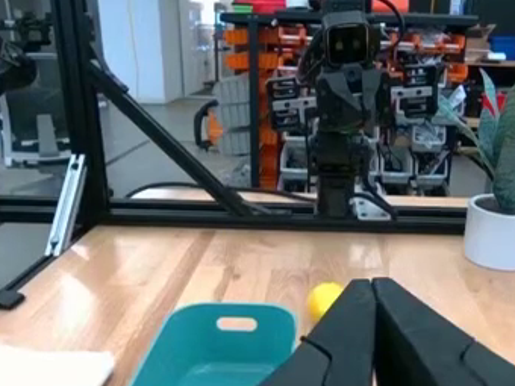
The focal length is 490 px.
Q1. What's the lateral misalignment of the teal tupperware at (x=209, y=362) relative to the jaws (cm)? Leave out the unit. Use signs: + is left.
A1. 11

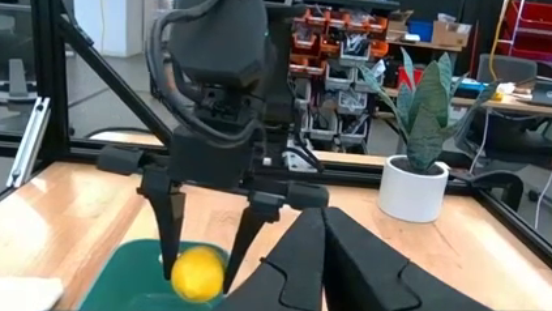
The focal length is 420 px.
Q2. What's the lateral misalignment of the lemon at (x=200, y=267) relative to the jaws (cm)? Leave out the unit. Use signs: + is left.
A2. 7

